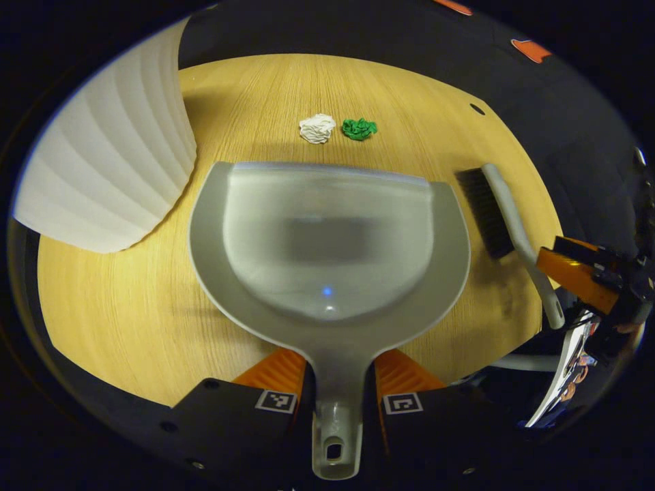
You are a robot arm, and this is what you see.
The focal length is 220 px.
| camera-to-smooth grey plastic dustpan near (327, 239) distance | 15.8 centimetres |
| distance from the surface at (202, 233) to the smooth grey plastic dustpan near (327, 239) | 8.7 centimetres |
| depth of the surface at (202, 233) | 12.4 centimetres |
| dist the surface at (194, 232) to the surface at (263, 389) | 10.5 centimetres |
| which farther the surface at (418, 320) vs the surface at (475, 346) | the surface at (475, 346) |
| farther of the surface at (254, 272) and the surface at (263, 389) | the surface at (254, 272) |
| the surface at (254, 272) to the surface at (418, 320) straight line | 11.3 centimetres |
